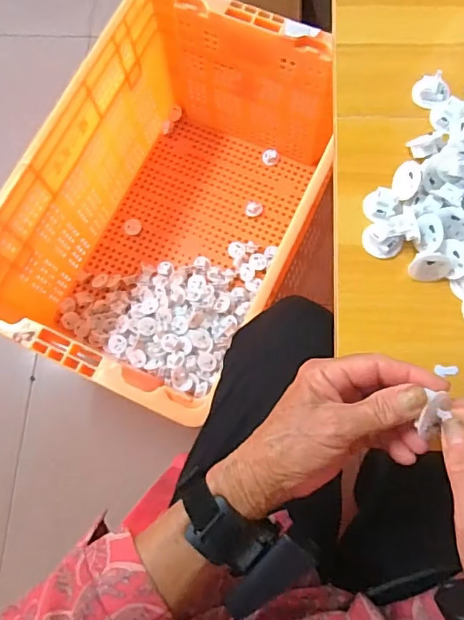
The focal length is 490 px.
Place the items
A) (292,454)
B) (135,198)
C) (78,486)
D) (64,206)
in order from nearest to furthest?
(292,454)
(64,206)
(78,486)
(135,198)

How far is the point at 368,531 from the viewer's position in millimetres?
563

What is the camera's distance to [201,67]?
85.1cm

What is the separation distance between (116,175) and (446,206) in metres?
0.660

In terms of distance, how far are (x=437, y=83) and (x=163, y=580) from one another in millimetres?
466

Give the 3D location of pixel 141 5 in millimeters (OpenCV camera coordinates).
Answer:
(-144, -481, 758)

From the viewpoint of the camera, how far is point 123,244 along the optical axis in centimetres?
95.8

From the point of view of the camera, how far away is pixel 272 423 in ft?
1.101

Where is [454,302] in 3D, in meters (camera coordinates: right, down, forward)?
(0.186, -0.007, 0.417)

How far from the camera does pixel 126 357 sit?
2.907 ft

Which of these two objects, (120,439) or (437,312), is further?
(120,439)

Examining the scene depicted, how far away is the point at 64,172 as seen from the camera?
0.758m

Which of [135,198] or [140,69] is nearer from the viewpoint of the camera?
[140,69]

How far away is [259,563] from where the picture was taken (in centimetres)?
33.7

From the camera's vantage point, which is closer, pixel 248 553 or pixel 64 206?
pixel 248 553

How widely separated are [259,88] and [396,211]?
20.54 inches

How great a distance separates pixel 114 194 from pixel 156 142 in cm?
15.9

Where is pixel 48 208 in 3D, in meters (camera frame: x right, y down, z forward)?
(-0.291, -0.161, 0.771)

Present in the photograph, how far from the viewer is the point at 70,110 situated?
2.299 feet

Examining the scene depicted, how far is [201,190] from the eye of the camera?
0.986 m

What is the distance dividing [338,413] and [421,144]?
0.865ft

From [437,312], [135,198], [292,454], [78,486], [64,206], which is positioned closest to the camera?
[292,454]

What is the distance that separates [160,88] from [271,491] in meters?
0.836
